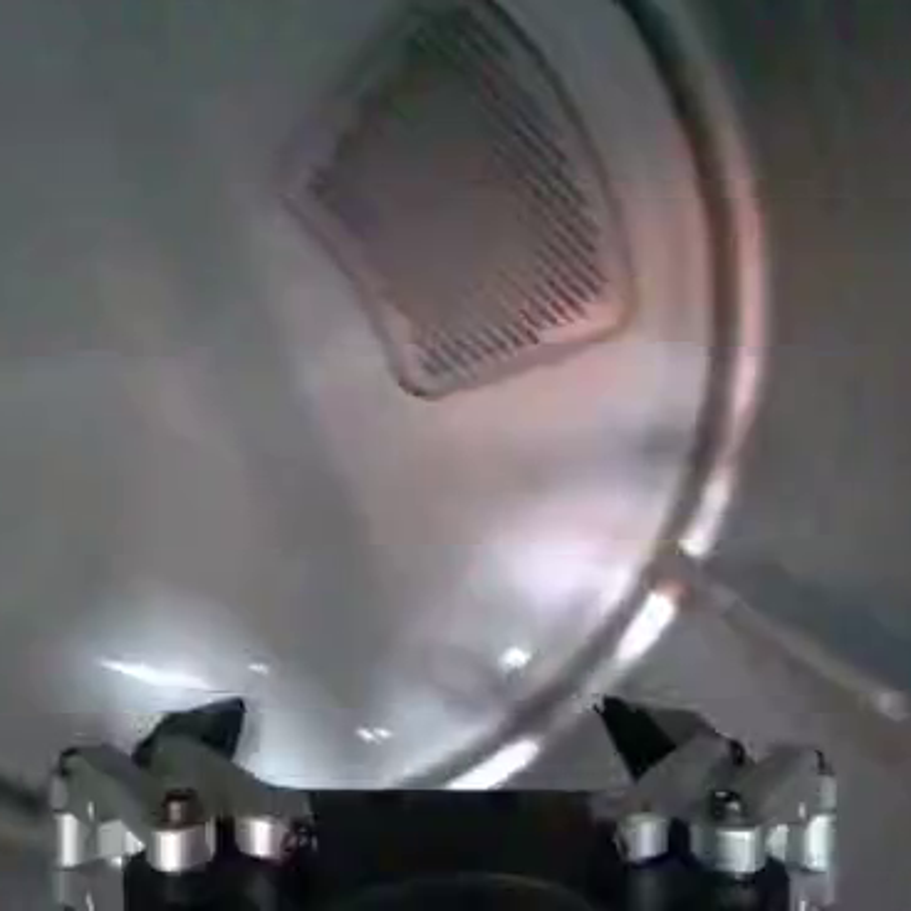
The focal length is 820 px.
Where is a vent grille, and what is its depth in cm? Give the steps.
Pixel: (466, 211)
Opposite edges: (376, 64), (557, 354)
Span in pixels = sqrt((557 - 376)**2 + (354 - 64)**2) = 342 px
Actual span ~ 20.1 cm
Distance from the camera = focal length * actual span / span in pixels = 820 * 20.1 / 342 = 48.2 cm
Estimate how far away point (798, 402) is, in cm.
48.0
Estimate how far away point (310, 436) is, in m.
0.519
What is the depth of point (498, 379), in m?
0.518
